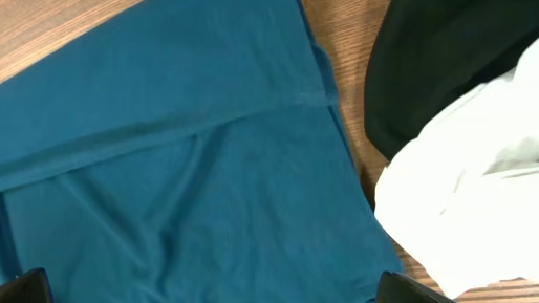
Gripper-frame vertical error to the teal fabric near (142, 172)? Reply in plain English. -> The gripper's vertical error to the teal fabric near (142, 172), expressed in its own frame, is 86 millimetres down.
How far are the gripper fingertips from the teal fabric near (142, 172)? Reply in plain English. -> The teal fabric near (142, 172) sits 276 millimetres from the gripper's fingertips.
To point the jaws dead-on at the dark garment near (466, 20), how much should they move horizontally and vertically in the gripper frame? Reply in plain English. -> The alignment correction needed for the dark garment near (466, 20) in gripper coordinates is 152 millimetres to the right and 65 millimetres up.
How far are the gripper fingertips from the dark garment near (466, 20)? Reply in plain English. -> The dark garment near (466, 20) sits 227 millimetres from the gripper's fingertips.
